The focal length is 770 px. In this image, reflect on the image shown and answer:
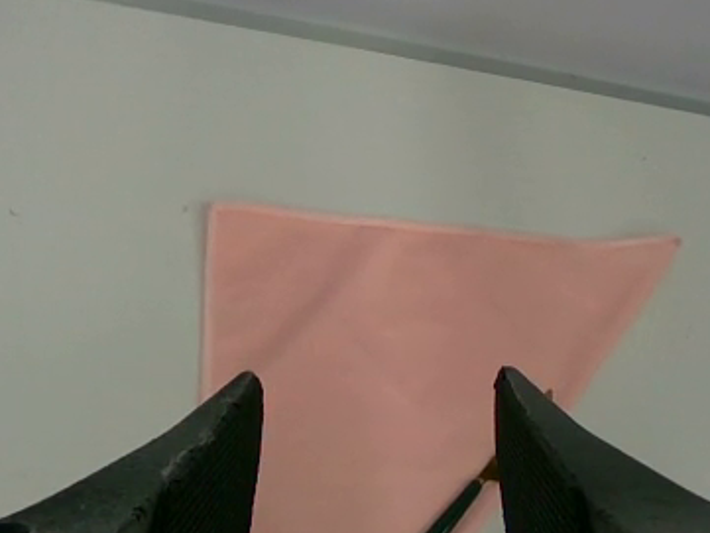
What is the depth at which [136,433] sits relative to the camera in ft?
1.837

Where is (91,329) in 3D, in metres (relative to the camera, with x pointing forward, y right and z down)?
(0.582, -0.197, 0.047)

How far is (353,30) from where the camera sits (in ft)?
2.594

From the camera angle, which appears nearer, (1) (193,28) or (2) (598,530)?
(2) (598,530)

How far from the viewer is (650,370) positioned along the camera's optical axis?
0.717 metres

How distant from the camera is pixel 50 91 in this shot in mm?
657

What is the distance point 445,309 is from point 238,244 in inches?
7.36

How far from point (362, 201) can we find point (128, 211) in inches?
7.99

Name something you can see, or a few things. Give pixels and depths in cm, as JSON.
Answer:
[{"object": "utensil", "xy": [449, 528], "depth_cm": 59.5}, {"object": "napkin", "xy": [351, 347], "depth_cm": 63.6}]

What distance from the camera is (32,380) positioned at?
55.4cm

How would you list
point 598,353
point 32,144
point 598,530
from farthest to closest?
point 598,353 → point 32,144 → point 598,530

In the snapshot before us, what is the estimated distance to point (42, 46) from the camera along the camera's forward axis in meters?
0.674

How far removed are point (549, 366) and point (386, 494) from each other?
0.196 metres

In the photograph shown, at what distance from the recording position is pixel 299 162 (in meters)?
0.698

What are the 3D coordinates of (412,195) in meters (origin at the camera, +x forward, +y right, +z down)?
(0.718, 0.053, -0.066)

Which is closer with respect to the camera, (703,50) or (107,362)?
(107,362)

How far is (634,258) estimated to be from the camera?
0.768m

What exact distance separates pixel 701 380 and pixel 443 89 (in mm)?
384
